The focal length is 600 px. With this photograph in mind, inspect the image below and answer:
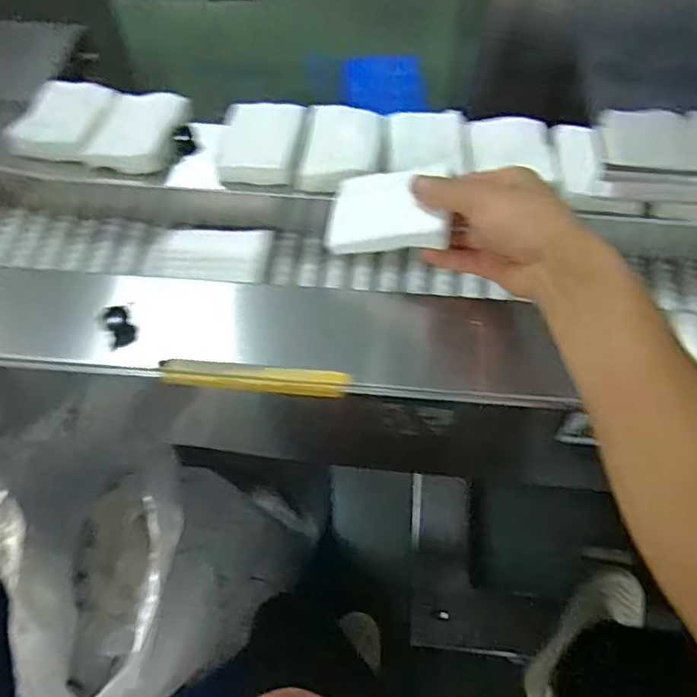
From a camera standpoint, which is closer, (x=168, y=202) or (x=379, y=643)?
(x=168, y=202)

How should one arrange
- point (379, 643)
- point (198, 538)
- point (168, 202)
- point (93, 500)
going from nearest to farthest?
point (168, 202) < point (198, 538) < point (93, 500) < point (379, 643)

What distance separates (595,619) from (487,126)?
803 millimetres

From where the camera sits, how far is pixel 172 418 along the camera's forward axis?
70.2 cm

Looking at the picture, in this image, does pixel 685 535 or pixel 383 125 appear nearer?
pixel 685 535

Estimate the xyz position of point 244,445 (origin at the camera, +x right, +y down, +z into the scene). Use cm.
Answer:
(-12.5, 11.7, 72.4)

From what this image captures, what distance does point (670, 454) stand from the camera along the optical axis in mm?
329

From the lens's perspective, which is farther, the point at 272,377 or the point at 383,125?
the point at 383,125

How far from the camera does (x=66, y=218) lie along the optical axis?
64.3 cm

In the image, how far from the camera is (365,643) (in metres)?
1.130

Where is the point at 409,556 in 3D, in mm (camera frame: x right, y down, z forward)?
(119, 403, 1161)

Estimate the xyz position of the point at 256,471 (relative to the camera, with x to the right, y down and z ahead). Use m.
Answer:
(-0.137, 0.184, 0.896)

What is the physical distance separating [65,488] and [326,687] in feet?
1.923

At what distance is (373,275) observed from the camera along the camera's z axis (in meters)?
0.603

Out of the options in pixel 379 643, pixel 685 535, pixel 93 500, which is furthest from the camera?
pixel 379 643

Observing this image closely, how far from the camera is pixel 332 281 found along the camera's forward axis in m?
0.599

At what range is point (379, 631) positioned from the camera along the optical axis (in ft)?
3.803

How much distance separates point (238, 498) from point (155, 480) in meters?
0.231

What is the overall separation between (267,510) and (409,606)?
397 millimetres

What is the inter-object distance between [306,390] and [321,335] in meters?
0.164

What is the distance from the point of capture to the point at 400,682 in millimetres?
1083

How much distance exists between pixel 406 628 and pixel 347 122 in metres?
0.913

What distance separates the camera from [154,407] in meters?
0.702
